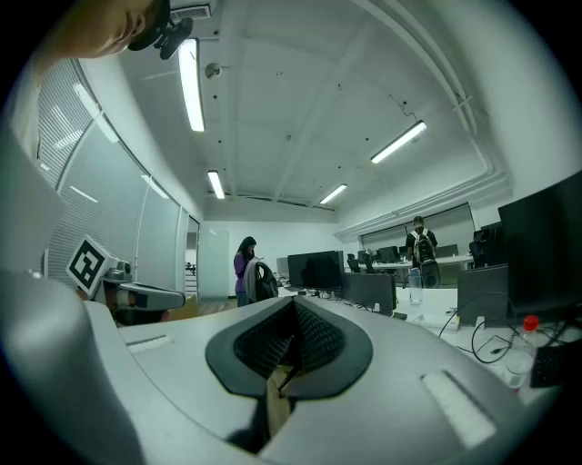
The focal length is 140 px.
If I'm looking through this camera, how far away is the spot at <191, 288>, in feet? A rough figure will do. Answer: 10 ft.
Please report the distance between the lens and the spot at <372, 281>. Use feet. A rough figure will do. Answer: 3 ft.
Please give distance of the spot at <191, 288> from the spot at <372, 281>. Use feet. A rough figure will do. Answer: 14 ft.
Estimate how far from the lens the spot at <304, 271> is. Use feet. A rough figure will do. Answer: 5 ft.
